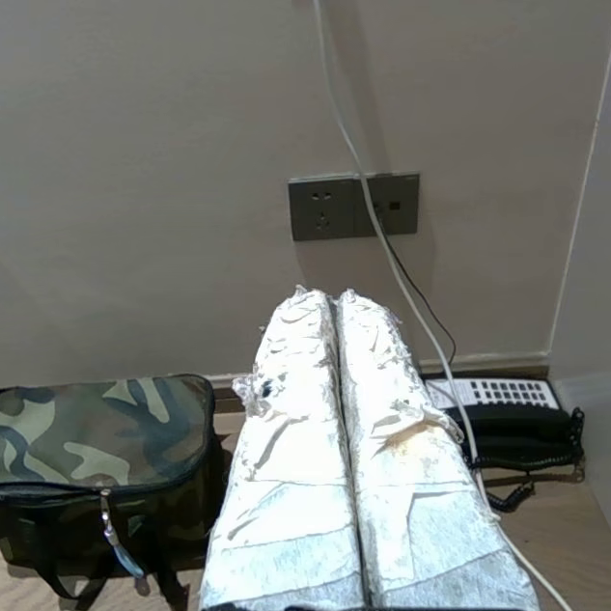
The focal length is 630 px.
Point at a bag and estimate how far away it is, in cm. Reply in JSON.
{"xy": [94, 479], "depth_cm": 76.7}
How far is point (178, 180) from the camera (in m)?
0.822
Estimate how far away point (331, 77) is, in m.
0.743
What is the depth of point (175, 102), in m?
0.760
